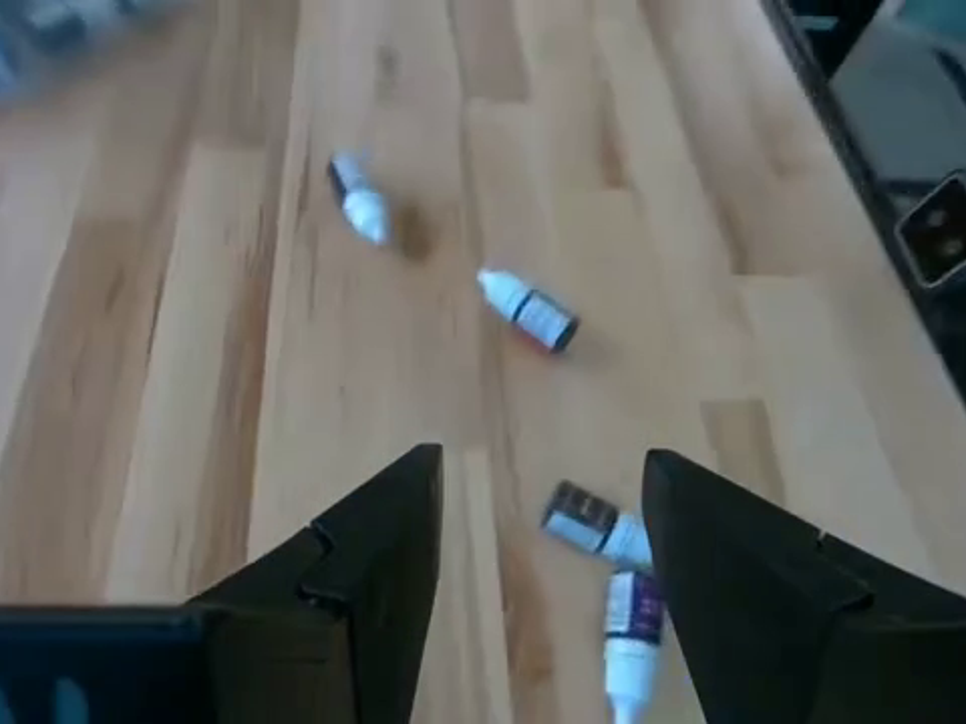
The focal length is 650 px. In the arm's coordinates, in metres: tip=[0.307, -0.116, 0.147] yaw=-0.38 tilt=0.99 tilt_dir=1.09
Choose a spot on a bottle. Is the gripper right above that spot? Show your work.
Bottle: at (538, 314)
Going straight down, the gripper lands at: (465, 664)
Error right in the image ~ 0.024 m
Error up in the image ~ 0.134 m
Image right, in the arm's axes = (cos(yaw), sin(yaw)) = (cos(-0.38), sin(-0.38)) = (0.929, -0.371)
Image up, in the arm's axes = (-sin(yaw), cos(yaw)) = (0.371, 0.929)
Move = error right * image right + error up * image up = 0.024 * (0.929, -0.371) + 0.134 * (0.371, 0.929) = (0.072, 0.116) m
Goal = tip + move = (0.307, -0.116) + (0.072, 0.116) = (0.379, 0.000) m
Distance to move = sqrt(0.072**2 + 0.116**2) = 0.137 m
Lined up (within 0.02 m)? 0.137 >= 0.02, so no
